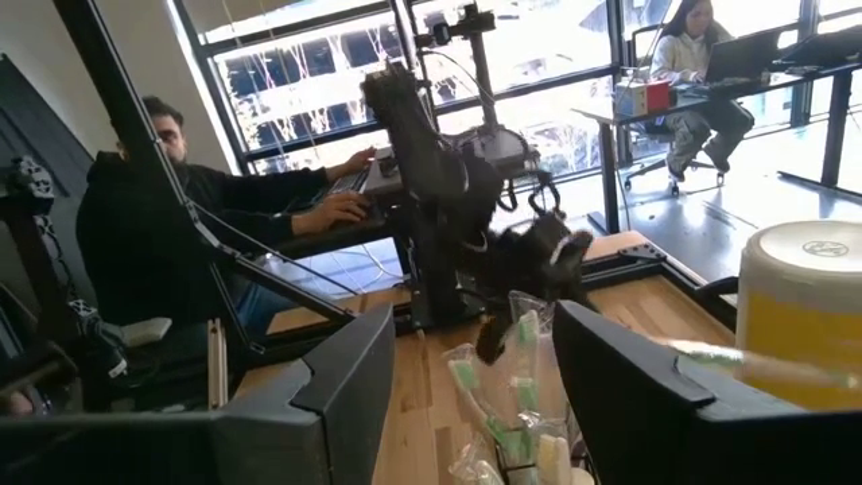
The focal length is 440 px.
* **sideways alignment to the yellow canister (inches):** 10 to the right
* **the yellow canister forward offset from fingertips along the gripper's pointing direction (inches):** 8
